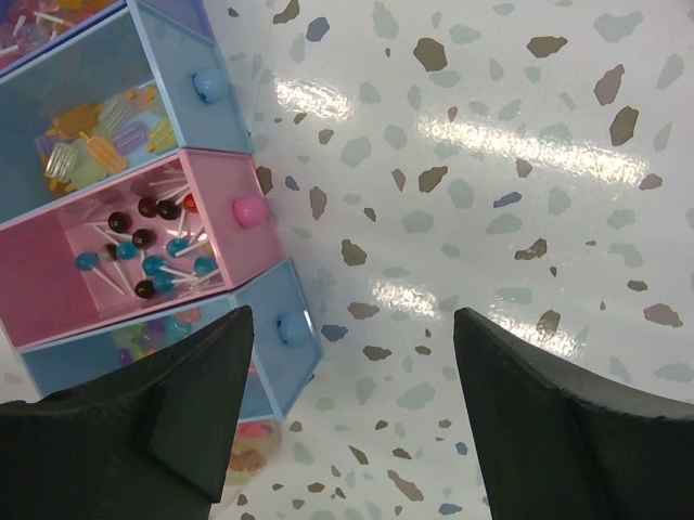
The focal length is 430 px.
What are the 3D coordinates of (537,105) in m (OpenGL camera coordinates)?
(0.102, 0.090, -0.237)

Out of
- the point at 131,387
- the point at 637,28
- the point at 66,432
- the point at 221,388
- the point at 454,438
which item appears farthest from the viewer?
the point at 454,438

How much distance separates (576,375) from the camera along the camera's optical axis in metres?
0.087

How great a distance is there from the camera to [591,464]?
63 mm

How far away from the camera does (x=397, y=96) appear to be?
10.00 inches

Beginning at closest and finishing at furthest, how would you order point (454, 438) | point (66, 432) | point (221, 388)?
1. point (66, 432)
2. point (221, 388)
3. point (454, 438)

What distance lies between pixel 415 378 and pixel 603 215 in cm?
15.2

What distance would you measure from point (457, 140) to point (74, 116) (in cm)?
26.0

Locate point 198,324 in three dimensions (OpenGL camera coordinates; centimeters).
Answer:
(-11.4, -4.2, -31.0)

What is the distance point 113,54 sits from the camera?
241mm

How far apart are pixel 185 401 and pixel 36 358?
9.79 inches

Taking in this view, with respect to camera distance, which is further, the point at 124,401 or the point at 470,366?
the point at 470,366

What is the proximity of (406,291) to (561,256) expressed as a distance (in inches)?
3.73

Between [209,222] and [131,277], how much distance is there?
0.138m

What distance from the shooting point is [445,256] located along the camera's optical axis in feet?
0.870

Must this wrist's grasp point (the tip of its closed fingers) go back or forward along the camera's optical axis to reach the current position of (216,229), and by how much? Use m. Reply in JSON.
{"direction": "forward", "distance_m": 0.071}

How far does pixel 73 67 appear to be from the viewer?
0.242 metres

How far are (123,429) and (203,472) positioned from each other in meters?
0.042

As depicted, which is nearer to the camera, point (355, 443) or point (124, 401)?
point (124, 401)

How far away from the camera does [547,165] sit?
0.792 ft

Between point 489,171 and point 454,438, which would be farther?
point 454,438

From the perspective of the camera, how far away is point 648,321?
244mm

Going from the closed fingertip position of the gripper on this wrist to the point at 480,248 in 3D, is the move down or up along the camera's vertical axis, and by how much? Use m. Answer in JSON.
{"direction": "up", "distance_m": 0.029}

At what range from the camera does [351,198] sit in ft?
0.894

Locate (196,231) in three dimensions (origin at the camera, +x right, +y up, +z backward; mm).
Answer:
(-109, 24, -293)

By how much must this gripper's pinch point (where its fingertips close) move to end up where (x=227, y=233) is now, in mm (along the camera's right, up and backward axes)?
(-67, 36, -79)

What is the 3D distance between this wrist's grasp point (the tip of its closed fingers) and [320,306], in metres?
0.145
